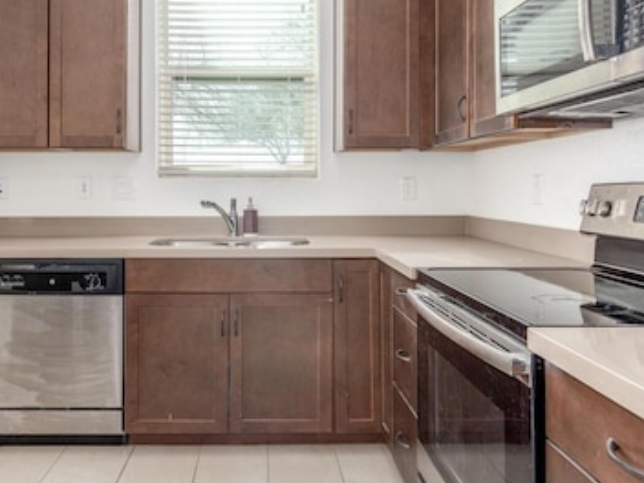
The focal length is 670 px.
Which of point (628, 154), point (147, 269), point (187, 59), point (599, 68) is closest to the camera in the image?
point (599, 68)

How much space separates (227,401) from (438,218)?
141cm

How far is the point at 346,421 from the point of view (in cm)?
292

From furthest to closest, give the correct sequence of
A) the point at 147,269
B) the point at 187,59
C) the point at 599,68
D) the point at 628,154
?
the point at 187,59 > the point at 147,269 > the point at 628,154 > the point at 599,68

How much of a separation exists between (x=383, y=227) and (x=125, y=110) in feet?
4.61

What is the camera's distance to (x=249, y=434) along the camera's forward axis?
289 cm

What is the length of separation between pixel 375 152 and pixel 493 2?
1.26 meters

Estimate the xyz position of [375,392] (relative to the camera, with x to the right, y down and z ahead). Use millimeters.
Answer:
(219, 629, 2906)

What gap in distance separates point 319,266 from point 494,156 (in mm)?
1002

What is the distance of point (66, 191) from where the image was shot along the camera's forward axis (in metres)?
3.28

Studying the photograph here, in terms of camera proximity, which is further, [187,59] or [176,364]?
[187,59]

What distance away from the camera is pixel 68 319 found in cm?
276

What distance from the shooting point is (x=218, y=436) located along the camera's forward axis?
2.90 meters

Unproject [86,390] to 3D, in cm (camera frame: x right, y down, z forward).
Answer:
(-99, 62, 279)

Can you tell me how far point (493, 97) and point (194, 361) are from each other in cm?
159

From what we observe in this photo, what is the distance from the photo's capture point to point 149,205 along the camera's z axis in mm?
3339

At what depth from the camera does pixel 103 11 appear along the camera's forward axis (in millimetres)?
2920

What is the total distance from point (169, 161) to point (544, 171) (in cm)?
178

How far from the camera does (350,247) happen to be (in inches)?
113

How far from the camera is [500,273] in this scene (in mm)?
2049

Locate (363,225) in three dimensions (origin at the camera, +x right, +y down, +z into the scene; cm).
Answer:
(20, -8, 344)

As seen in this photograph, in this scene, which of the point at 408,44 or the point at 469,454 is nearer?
the point at 469,454

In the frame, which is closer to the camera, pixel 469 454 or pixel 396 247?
pixel 469 454
